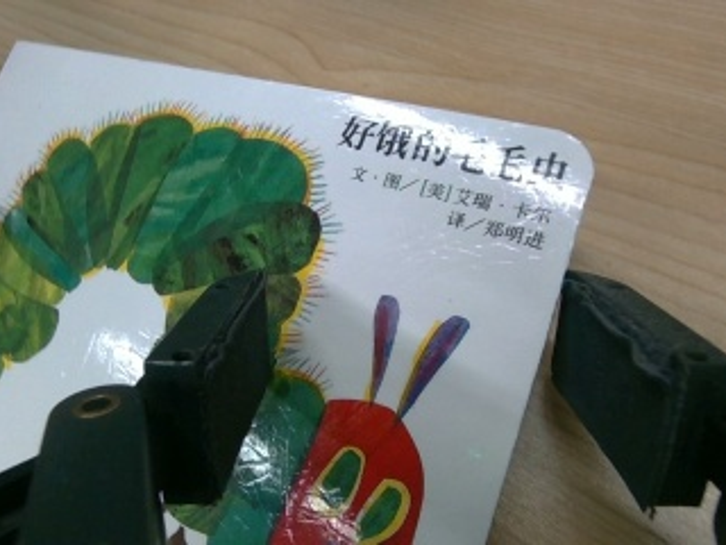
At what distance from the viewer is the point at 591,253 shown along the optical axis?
127mm

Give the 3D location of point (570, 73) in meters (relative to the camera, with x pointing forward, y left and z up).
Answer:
(0.155, -0.066, 0.063)

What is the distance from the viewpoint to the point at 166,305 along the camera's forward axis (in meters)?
0.103

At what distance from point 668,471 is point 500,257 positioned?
0.040 metres

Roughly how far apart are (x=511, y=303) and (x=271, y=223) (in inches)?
1.95

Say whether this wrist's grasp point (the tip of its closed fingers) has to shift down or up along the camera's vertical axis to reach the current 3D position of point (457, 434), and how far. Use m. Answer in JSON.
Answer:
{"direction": "down", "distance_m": 0.021}

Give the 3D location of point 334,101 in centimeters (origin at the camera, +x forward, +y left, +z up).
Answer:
(10.6, 0.6, 3.7)

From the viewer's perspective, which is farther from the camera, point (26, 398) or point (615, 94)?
point (615, 94)

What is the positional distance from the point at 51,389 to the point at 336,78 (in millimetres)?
134

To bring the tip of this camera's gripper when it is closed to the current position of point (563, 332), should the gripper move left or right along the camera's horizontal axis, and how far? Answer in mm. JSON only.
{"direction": "right", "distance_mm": 27}

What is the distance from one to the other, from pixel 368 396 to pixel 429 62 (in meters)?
0.130

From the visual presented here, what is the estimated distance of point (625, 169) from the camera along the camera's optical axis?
0.135 meters

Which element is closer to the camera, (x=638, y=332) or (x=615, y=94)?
(x=638, y=332)

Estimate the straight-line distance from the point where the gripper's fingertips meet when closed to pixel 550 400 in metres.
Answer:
0.041

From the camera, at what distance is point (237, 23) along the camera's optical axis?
211mm

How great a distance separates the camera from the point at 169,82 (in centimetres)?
12.8

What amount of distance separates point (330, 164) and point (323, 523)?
0.068m

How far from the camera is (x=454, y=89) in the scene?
0.538 ft

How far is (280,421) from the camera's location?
0.090m

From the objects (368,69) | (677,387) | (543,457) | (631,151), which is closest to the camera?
(677,387)

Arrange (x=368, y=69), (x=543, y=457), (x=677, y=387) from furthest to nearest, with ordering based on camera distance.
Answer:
(x=368, y=69)
(x=543, y=457)
(x=677, y=387)

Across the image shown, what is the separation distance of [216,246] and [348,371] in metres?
0.039

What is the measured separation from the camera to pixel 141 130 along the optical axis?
0.411 ft

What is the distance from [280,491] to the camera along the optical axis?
0.285 ft

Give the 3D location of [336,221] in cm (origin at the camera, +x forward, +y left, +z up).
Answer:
(9.7, 0.5, 1.0)

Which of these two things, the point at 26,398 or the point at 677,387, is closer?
the point at 677,387

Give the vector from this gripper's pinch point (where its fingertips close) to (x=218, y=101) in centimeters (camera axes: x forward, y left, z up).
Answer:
(0.6, 4.5, 4.8)
